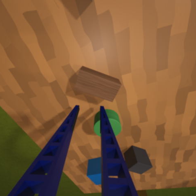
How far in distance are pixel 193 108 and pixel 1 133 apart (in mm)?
2094

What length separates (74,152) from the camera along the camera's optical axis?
0.690ft

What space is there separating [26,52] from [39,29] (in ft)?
0.102

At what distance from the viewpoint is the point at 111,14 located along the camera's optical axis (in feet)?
0.302

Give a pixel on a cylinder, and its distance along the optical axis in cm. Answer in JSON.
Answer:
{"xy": [112, 120], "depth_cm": 13.1}

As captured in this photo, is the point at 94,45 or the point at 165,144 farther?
the point at 165,144

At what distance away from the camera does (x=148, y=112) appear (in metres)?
0.150

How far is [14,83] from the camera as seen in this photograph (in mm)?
131

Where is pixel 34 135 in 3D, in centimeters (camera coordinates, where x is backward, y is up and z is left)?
(-18.6, -7.4, 12.5)

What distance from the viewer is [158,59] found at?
0.111 metres

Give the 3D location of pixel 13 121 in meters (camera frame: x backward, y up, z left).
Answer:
(-1.286, -0.321, 1.154)

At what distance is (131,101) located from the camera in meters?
0.141

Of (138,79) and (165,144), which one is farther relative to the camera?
(165,144)

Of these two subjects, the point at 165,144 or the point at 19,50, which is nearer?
the point at 19,50

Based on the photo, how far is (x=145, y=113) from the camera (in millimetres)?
152

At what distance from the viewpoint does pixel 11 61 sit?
0.382 ft

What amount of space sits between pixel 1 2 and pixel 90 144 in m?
0.227

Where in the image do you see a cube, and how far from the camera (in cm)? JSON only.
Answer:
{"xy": [137, 160], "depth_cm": 16.7}

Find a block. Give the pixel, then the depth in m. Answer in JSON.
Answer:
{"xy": [97, 84], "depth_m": 0.108}

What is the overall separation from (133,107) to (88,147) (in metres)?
0.127
